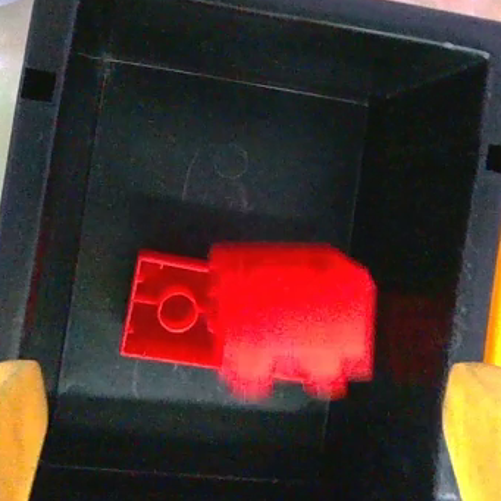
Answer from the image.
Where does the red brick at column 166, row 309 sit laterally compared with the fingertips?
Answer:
Left 24 millimeters
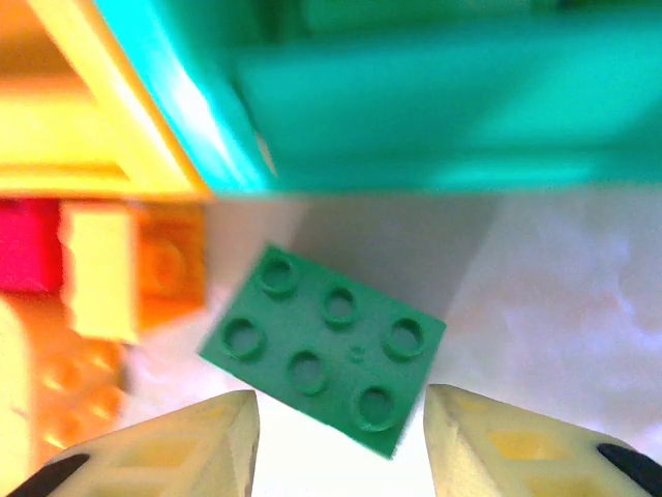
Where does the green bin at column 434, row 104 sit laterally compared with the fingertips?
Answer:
Right 14 millimeters
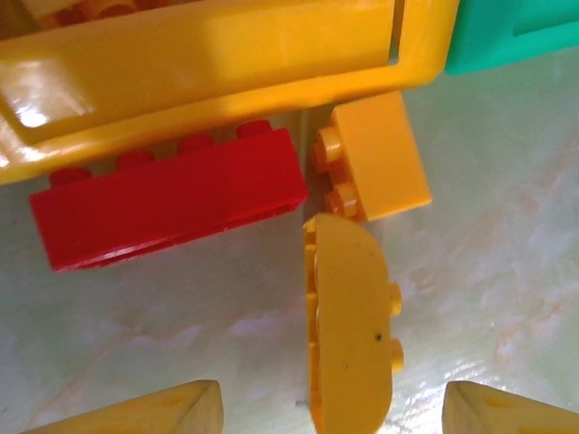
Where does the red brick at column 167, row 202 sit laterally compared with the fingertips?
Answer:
Left 41 millimeters
